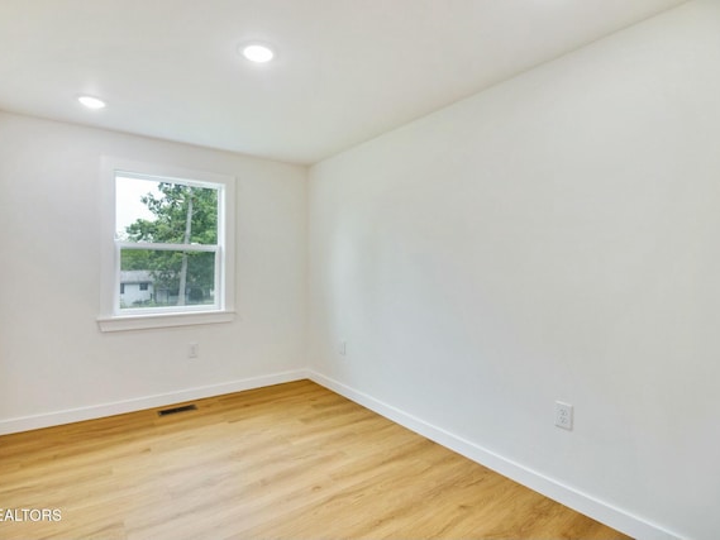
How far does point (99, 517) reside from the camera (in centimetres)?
182

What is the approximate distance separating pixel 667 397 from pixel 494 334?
2.74ft

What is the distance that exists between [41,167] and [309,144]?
78.2 inches

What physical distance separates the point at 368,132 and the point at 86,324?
263 centimetres

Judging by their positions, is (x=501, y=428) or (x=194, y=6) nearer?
(x=194, y=6)

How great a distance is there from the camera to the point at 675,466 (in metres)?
1.66

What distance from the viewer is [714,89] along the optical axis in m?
1.57

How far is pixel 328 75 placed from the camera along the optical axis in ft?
7.21

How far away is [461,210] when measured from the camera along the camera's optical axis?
2.52 m

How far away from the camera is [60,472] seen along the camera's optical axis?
2.22 metres

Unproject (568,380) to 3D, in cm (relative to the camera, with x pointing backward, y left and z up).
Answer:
(-199, -104, -55)

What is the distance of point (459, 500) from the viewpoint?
2021 mm

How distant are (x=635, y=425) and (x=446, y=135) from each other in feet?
6.26

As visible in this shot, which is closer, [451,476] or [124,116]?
[451,476]

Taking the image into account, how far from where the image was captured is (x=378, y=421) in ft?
9.92

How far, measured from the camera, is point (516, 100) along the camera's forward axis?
7.29 feet

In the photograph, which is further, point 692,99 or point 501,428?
point 501,428

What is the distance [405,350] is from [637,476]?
150cm

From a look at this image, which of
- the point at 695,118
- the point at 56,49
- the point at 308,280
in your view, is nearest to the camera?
the point at 695,118

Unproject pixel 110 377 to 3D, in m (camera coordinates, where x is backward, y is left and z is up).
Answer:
(-3.07, 1.97, -0.85)

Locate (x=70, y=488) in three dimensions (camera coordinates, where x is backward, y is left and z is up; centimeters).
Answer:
(-205, 153, -116)

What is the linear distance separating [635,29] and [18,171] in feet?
12.3

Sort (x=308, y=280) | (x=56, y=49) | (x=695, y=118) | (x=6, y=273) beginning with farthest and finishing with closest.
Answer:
(x=308, y=280) > (x=6, y=273) > (x=56, y=49) > (x=695, y=118)
